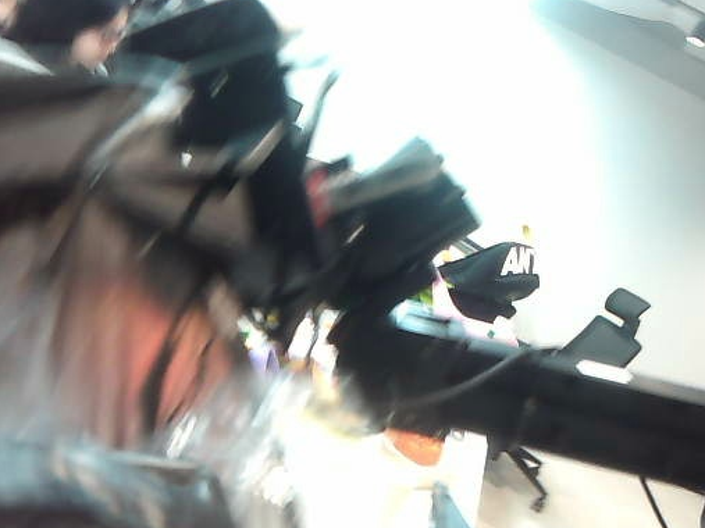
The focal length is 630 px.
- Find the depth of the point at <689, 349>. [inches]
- Approximately 171.2 in.
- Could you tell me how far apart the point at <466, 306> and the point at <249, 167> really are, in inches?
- Approximately 68.1 in.
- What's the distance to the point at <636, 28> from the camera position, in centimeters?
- Approximately 446.9 cm.
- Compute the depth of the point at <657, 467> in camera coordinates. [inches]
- Approximately 13.1 in.
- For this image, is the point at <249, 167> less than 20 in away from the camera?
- Yes.
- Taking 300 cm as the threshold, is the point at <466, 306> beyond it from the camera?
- No.
